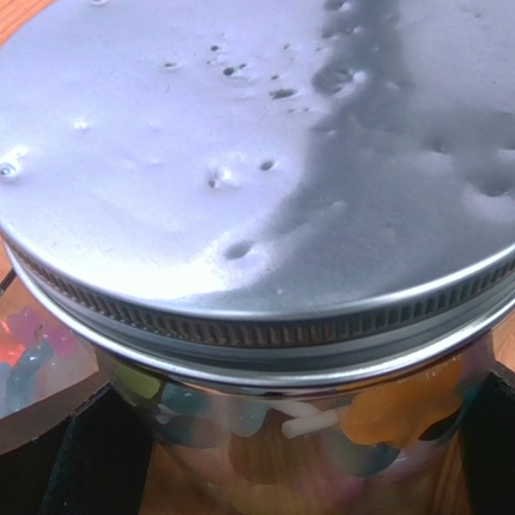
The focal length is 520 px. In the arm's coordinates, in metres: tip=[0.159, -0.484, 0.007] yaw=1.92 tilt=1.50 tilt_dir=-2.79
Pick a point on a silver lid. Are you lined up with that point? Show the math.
Silver lid: pixel (277, 174)
Where the gripper would land if it went straight down: (308, 356)
Gap right in the picture ≈ 0.002 m
Gap up in the picture ≈ -0.027 m (measured in the arm's xy plane; from this camera angle, the point appears above the landing spot)
Picture right, in the arm's axes = (cos(yaw), sin(yaw)) = (cos(1.92), sin(1.92)) = (-0.342, 0.940)
Picture up, in the arm's axes = (-sin(yaw), cos(yaw)) = (-0.940, -0.342)
Move = gap right × picture right + gap up × picture up = 0.002 × (-0.342, 0.940) + (-0.027) × (-0.940, -0.342) = (0.025, 0.011) m
Target = tip + move = (0.159, -0.484) + (0.025, 0.011) = (0.184, -0.473) m
Length of the move = √(0.025² + 0.011²) = 0.027 m
Lined up (within 0.02 m)? 0.027 ≥ 0.02, so no
